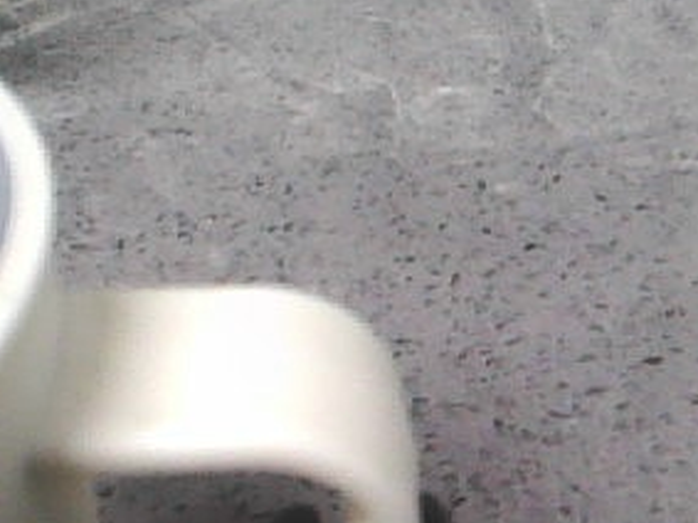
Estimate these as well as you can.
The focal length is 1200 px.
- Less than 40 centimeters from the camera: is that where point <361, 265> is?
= yes
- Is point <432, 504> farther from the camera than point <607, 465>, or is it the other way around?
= point <607, 465>
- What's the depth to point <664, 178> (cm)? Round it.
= 24
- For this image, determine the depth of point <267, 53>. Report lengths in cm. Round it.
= 30
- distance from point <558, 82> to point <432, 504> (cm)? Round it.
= 18
